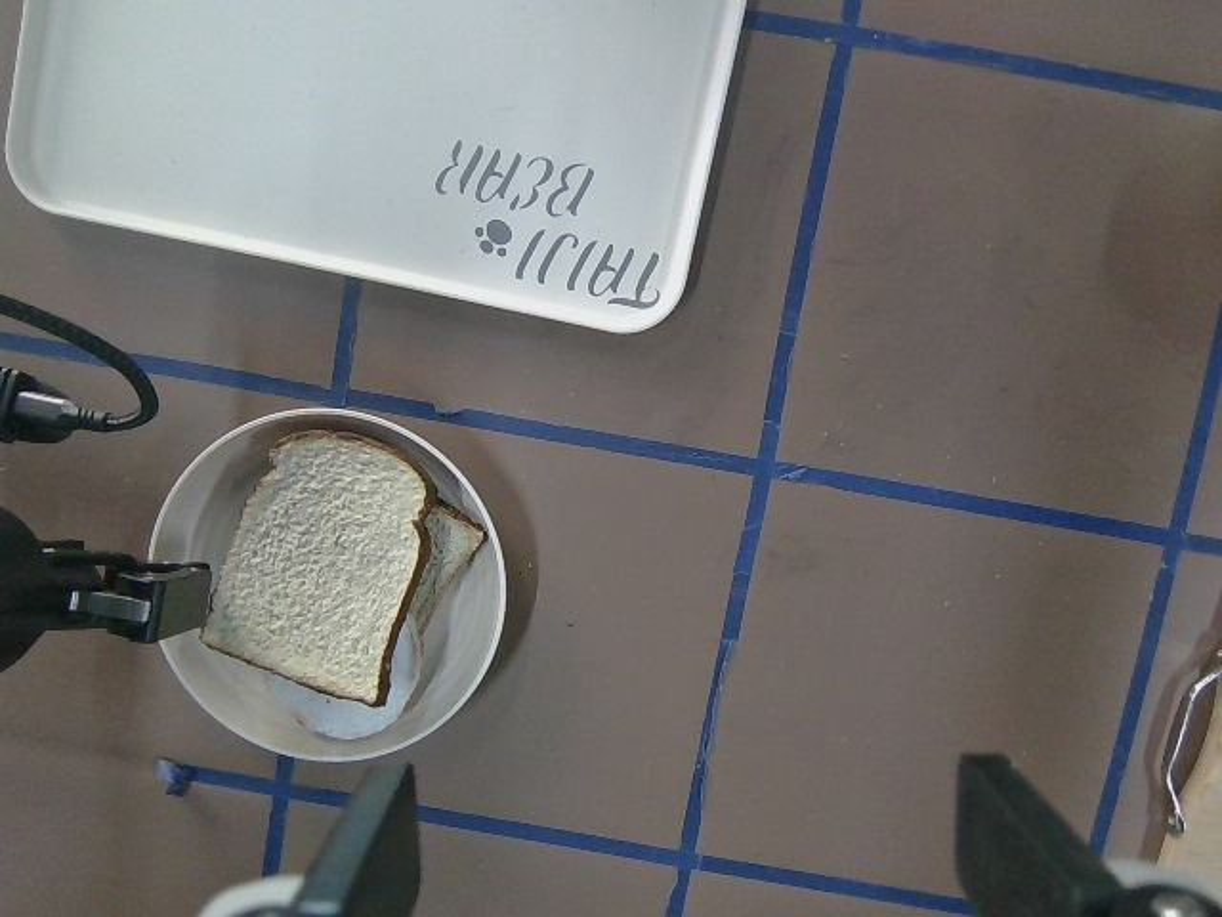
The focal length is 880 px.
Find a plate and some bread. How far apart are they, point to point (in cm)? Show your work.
Plate: at (201, 511), depth ≈ 49.8 cm
Bread: at (325, 564), depth ≈ 47.9 cm
Gap across the image ≈ 8.2 cm
Depth gap = 49.8 - 47.9 = 1.9 cm
Straight-line distance = √(gap across the image² + depth gap²) = √(8.2² + 1.9²) = 8.4 cm
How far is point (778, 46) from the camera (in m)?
0.477
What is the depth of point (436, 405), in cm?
50.2
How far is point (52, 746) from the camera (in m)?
0.527
